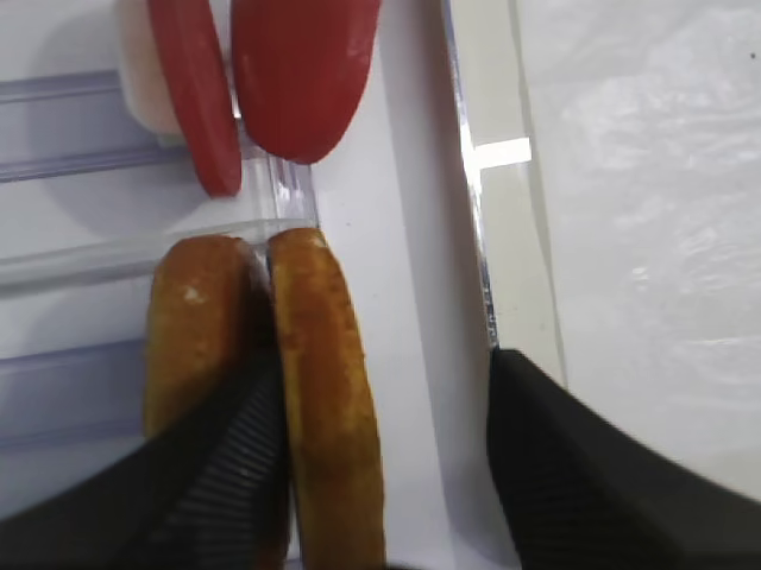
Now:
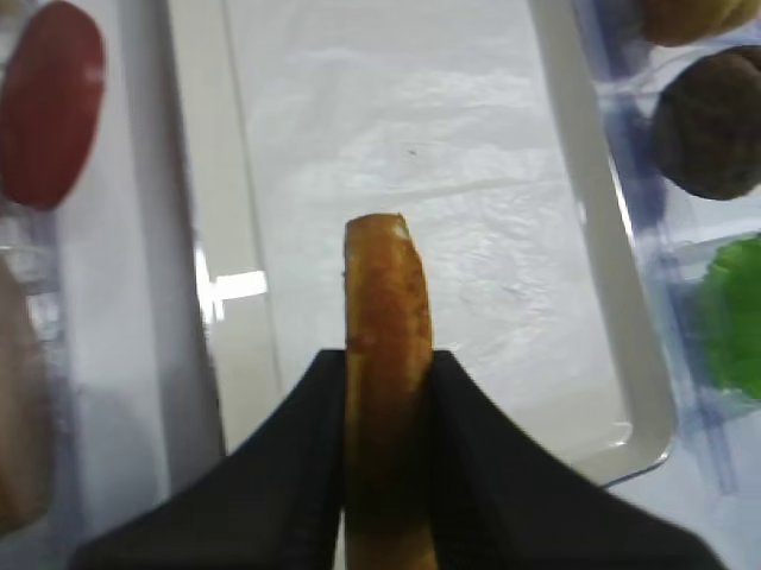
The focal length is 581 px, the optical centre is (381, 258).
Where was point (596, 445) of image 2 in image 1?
out of view
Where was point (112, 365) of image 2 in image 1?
[366, 335]
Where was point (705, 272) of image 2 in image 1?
out of view
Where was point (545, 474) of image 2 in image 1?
on the gripper
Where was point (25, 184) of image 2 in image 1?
[282, 133]
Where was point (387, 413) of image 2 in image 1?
moved
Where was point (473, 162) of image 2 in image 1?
out of view
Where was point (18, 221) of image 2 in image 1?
[264, 163]
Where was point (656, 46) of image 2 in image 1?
out of view
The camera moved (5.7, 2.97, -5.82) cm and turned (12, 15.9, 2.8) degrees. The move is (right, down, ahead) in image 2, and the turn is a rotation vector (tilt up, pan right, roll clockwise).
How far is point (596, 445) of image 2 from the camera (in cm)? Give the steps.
In image 1: out of view, so can't triangulate
Depth by eye ≈ 34.3 cm
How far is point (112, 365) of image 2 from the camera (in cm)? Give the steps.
In image 1: (366, 335)
Lens distortion: small
Corrected for the turn = (366, 335) rotated by (-12, -15.9, -2.8) degrees = (201, 477)
Disparity in y = 477 - 365 = 112 px
Pixels from centre = 477 - 258 = 219 px
Depth = (focal length * move down - pixels from centre * move ahead) / disparity = (581 * 2.97 - 219 * (-5.82)) / 112 = (1725.57 - (-1274.58)) / 112 = 3000.15 / 112 = 26.8 cm
